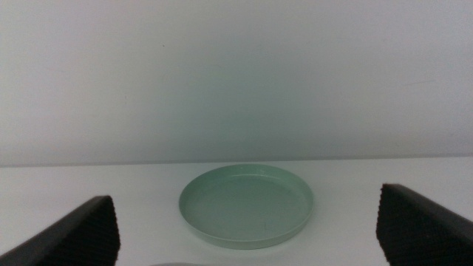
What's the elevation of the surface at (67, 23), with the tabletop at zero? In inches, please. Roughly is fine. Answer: About 9 inches
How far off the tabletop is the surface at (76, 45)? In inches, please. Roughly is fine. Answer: About 7 inches
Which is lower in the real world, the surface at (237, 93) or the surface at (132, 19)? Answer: The surface at (237, 93)
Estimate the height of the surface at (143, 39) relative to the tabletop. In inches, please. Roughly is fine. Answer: About 8 inches
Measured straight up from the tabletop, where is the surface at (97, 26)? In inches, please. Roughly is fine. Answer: About 8 inches
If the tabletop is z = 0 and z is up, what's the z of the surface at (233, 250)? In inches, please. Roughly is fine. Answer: About 0 inches
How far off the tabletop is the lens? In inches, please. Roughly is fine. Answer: About 11 inches
